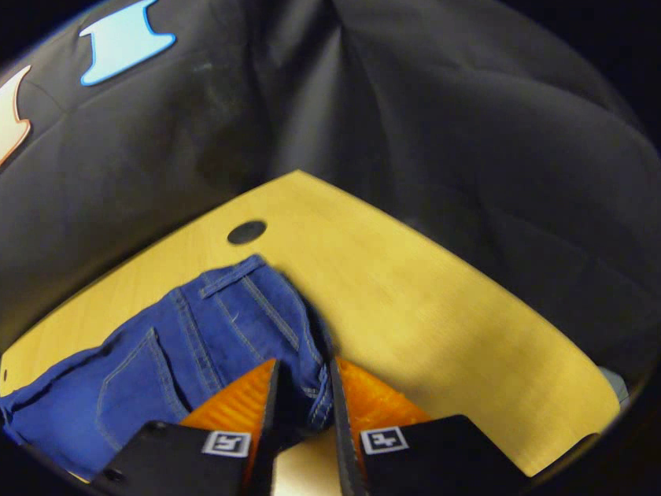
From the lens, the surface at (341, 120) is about 46.9 cm away.
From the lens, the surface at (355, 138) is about 50.8 cm away.
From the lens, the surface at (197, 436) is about 4.8 cm away.
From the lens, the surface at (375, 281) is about 19.3 cm away.
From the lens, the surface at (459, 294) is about 16.6 cm away.
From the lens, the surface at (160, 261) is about 29.5 cm away.
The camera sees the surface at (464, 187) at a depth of 50.3 cm.
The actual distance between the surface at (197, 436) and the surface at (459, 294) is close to 18.2 cm.
